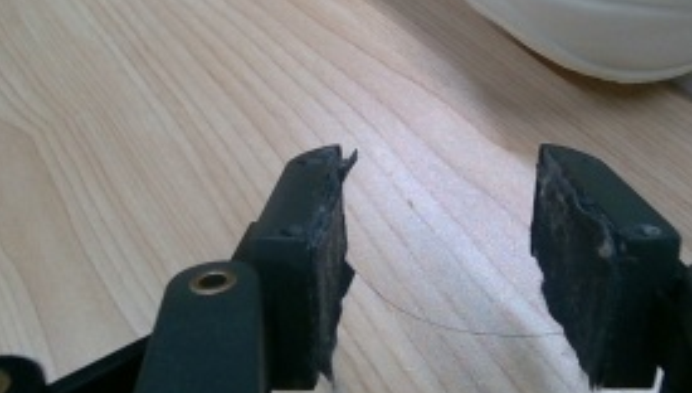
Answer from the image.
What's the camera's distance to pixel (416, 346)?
14.1cm
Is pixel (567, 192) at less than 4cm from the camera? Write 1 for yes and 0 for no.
0
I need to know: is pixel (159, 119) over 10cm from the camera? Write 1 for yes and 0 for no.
1
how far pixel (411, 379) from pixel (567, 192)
7.2cm
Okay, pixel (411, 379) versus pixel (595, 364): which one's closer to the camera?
pixel (595, 364)
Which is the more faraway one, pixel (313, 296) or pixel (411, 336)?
pixel (411, 336)
